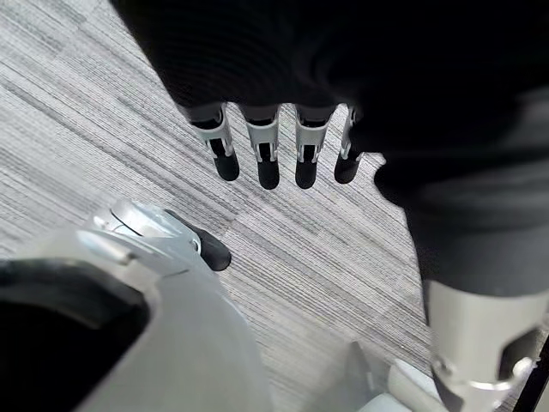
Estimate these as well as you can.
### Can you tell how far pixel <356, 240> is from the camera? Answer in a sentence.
In this image, the depth of pixel <356, 240> is roughly 60.9 cm.

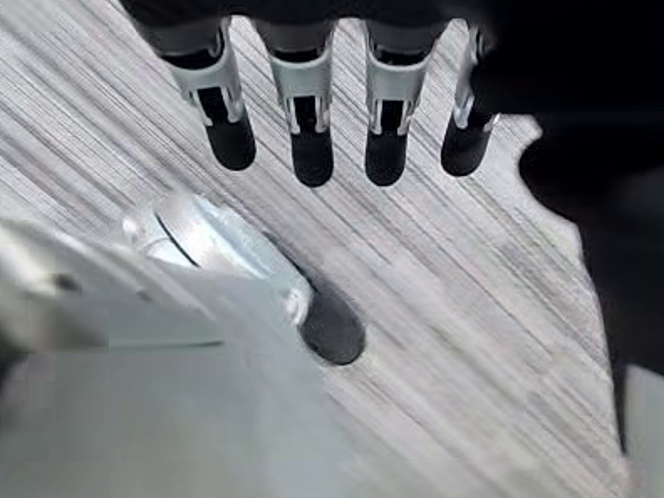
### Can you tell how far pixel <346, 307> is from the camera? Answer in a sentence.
In this image, the depth of pixel <346, 307> is roughly 56.9 cm.

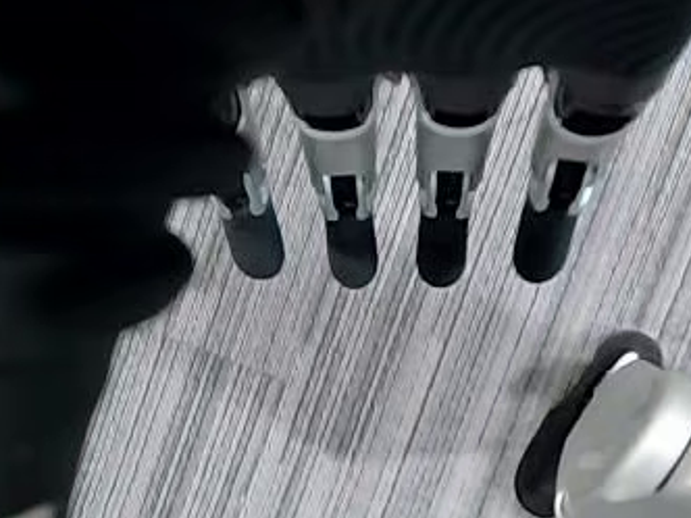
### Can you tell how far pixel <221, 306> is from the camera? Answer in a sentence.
In this image, the depth of pixel <221, 306> is roughly 56.8 cm.

